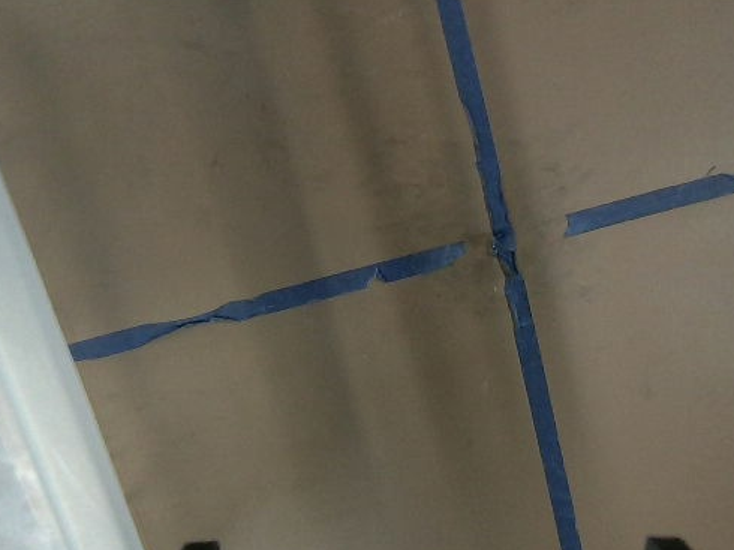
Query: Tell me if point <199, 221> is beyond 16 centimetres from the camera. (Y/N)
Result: Y
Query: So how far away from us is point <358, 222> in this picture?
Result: approximately 30.8 centimetres
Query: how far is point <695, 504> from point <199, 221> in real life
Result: approximately 27.3 centimetres
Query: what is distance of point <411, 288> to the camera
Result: approximately 31.3 centimetres
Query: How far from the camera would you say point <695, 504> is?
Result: approximately 33.3 centimetres
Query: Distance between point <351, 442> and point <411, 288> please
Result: approximately 8.0 centimetres
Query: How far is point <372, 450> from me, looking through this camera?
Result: approximately 32.8 centimetres
